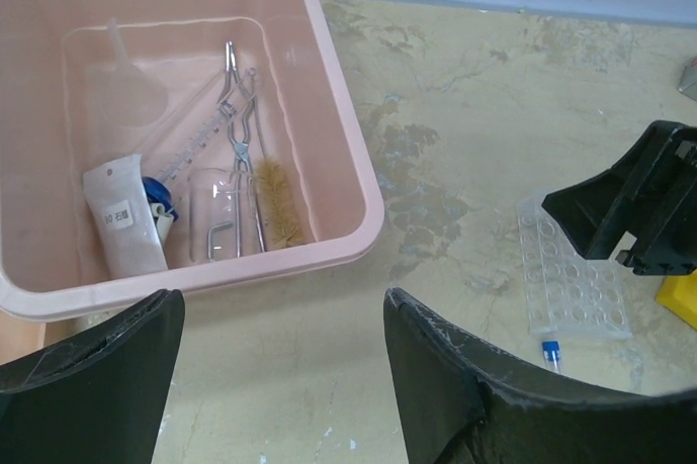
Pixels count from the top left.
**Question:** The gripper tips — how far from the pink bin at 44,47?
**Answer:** 0.309 m

